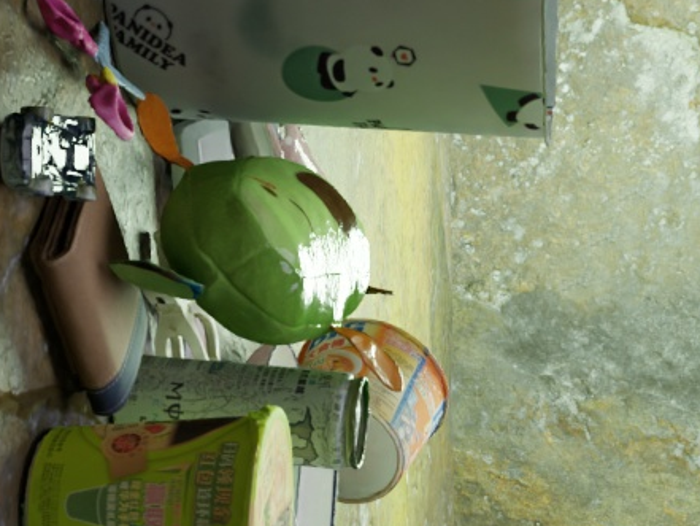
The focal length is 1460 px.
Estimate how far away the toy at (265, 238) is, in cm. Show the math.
Endpoints: (142, 105), (386, 292)
Real size ~ 17.9 cm
Apparent size = sqrt((386 - 142)**2 + (292 - 105)**2) = 307 px
Depth = focal length * real size / apparent size = 1460 * 17.9 / 307 = 85.1 cm
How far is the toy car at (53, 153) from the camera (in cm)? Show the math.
Endpoints: (0, 155), (94, 155)
Real size ~ 4.7 cm
Apparent size = 94 - 0 = 94 px
Depth = focal length * real size / apparent size = 1460 * 4.7 / 94 = 73.0 cm
